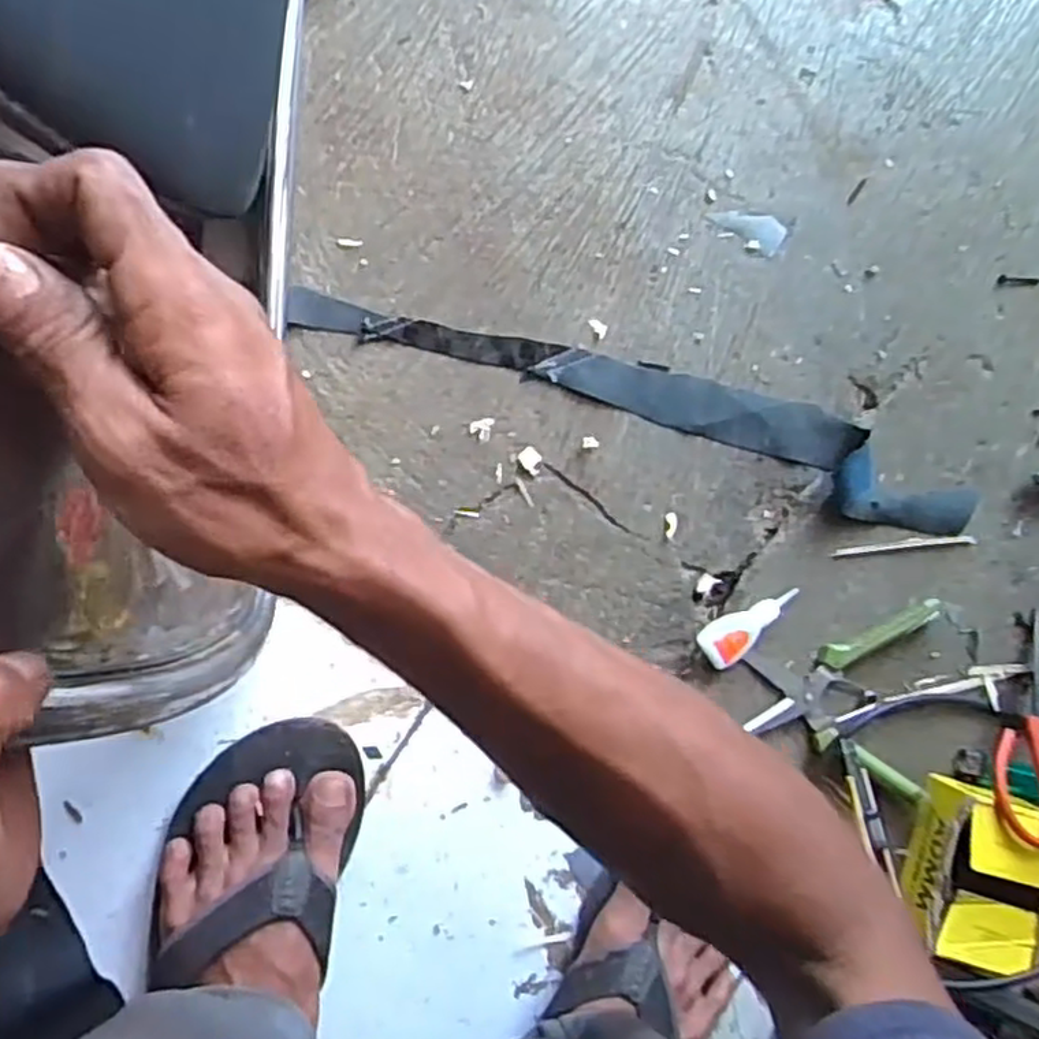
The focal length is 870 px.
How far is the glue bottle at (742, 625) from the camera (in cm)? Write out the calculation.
Opposite edges: (705, 659), (798, 588)
True size ≈ 8.4 cm
Apparent size = √((798 − 705)² + (659 − 588)²) = 117 px
Depth = focal length × true size ÷ apparent size = 870 × 8.4 ÷ 117 = 62.5 cm
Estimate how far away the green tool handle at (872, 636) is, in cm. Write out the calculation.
Opposite edges: (815, 663), (941, 607)
True size ≈ 10.2 cm
Apparent size = √((941 − 815)² + (663 − 607)²) = 138 px
Depth = focal length × true size ÷ apparent size = 870 × 10.2 ÷ 138 = 64.3 cm
